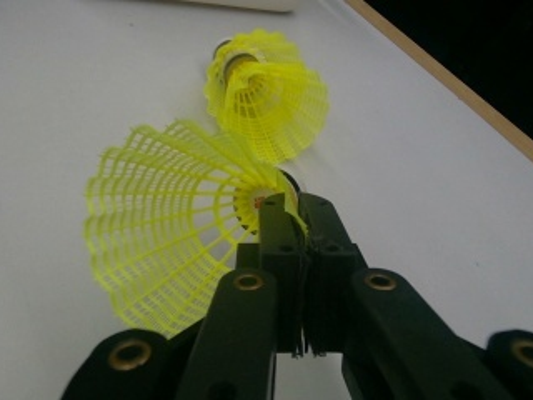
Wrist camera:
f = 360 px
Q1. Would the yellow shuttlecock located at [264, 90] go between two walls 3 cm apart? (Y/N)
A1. N.

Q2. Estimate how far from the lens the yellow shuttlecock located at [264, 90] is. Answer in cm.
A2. About 23.4 cm.

